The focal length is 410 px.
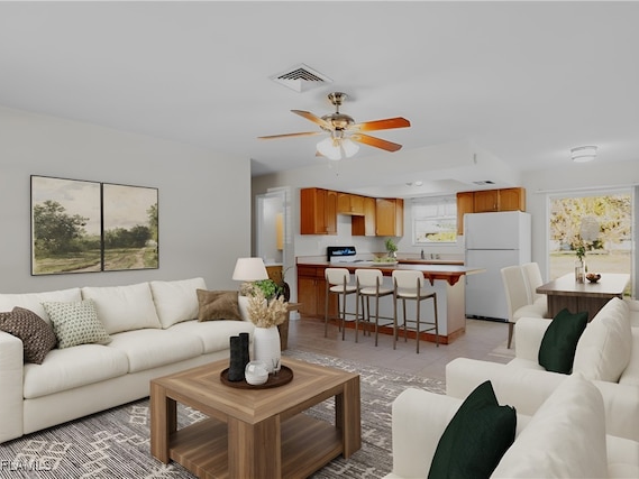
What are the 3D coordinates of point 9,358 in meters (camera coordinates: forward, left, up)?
(2.56, 1.89, -0.73)

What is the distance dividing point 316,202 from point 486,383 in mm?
5245

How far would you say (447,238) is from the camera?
7.79 metres

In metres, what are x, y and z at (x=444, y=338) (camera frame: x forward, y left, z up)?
(4.81, -1.49, -1.18)

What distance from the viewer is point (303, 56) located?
2558 mm

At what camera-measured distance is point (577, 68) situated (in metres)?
2.69

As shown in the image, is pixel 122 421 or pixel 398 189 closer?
pixel 122 421

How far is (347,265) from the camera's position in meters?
6.18

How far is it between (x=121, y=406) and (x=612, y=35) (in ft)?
13.2

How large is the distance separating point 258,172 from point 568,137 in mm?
4380

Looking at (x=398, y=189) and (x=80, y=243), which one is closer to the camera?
(x=80, y=243)

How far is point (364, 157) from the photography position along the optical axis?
559 cm

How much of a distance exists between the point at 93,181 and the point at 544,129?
4591mm

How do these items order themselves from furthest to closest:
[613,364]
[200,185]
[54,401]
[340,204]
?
1. [340,204]
2. [200,185]
3. [54,401]
4. [613,364]

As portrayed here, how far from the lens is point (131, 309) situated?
371 cm

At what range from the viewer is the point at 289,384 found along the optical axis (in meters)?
2.34

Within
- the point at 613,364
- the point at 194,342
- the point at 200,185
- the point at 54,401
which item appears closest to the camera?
the point at 613,364

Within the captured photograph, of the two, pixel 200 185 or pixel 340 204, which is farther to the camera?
pixel 340 204

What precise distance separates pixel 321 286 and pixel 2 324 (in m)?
4.08

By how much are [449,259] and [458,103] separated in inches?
182

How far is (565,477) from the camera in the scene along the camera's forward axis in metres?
0.72

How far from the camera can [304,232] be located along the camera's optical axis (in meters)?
6.53

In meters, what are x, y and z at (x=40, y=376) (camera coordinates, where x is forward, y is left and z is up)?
(2.62, 1.75, -0.86)
